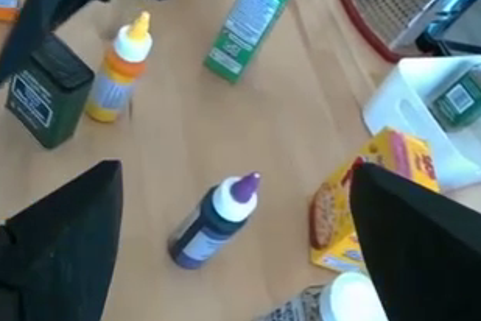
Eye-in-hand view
In a copy of this image mirrored top-to-bottom, is the purple-capped dark bottle at (215,217) to the right or left of the yellow-capped bottle at (120,67)?
A) left B) right
B)

Pushing the yellow snack box at (333,220) rightward: does that bring it nearer the image centre?
A) yes B) no
B)

If this photo were rotated 90 degrees clockwise, would the purple-capped dark bottle at (215,217) be below or above the yellow-capped bottle at (120,67)?
A) above B) below
B)

